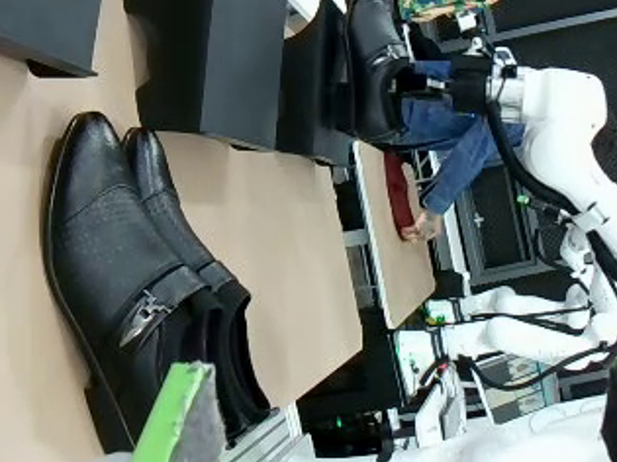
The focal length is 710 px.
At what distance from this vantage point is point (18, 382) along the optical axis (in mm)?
428

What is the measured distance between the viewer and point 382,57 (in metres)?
1.01

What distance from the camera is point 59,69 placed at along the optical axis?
0.45 m

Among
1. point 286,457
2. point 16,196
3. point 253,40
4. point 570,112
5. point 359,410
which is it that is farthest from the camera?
point 359,410

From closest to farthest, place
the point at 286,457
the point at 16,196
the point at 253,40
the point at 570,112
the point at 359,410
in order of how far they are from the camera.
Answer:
the point at 16,196 → the point at 253,40 → the point at 570,112 → the point at 286,457 → the point at 359,410

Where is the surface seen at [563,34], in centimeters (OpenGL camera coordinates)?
(180.9, 141.3, -473.2)

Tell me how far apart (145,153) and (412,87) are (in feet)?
1.90

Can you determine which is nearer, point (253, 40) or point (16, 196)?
point (16, 196)

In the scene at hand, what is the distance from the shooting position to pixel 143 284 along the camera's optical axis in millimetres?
487

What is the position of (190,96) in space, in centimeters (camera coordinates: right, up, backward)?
(-11.0, 12.1, -64.2)

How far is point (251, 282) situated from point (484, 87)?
0.46m

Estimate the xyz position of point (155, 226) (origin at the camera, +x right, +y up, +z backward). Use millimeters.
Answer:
(-119, 3, -544)

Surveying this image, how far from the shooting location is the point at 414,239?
2816mm

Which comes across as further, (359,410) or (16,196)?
(359,410)

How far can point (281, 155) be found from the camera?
1.06 meters

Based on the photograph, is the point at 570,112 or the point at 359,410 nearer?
the point at 570,112

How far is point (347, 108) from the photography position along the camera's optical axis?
105.3 centimetres

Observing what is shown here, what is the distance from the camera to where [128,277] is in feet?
1.59

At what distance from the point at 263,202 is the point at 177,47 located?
33.3 centimetres

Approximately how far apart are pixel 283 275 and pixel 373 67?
1.071 ft

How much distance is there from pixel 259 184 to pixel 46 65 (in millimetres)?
479

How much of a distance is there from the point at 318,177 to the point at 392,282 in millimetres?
1161

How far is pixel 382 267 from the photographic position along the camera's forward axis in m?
2.25
